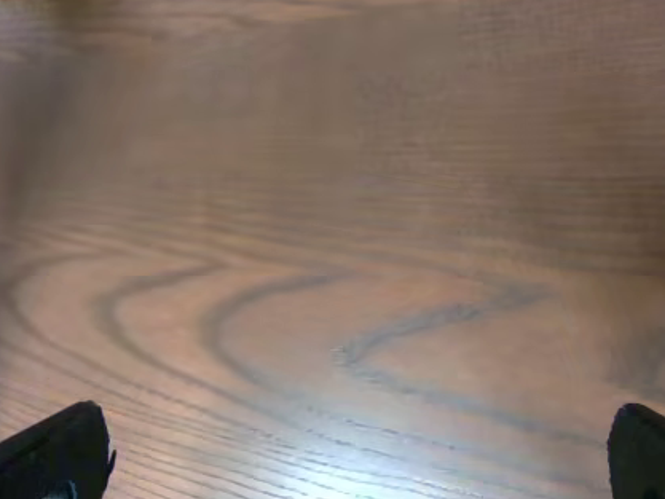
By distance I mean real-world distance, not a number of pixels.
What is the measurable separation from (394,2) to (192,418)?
290 mm

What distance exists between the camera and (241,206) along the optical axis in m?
0.341

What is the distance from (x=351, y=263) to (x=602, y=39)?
0.593ft

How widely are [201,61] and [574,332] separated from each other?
31.9 centimetres

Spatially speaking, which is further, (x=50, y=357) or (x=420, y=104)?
(x=50, y=357)

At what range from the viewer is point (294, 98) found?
0.347m

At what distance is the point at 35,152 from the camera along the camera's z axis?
1.480ft

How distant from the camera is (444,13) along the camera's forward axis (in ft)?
1.033

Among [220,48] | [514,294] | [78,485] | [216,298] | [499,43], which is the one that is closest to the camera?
[78,485]

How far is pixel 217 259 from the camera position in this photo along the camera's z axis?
0.337 metres

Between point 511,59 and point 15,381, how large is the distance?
0.405m

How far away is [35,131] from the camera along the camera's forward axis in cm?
45.9

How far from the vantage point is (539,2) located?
29.0cm

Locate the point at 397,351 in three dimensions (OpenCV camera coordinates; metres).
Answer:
(0.035, 0.054, 0.271)

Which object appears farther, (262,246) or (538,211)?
(262,246)

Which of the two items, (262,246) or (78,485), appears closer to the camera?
(78,485)

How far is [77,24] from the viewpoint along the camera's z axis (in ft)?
1.565

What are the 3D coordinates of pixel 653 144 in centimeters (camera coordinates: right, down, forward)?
(15.6, -5.1, 24.5)

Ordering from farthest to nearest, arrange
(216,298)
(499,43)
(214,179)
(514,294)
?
1. (214,179)
2. (216,298)
3. (499,43)
4. (514,294)

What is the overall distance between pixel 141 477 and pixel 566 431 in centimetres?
24.7

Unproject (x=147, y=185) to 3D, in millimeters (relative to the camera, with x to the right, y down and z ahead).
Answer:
(-135, -47, 383)

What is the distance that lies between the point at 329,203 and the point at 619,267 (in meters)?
0.160

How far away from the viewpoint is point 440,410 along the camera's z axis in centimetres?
25.4
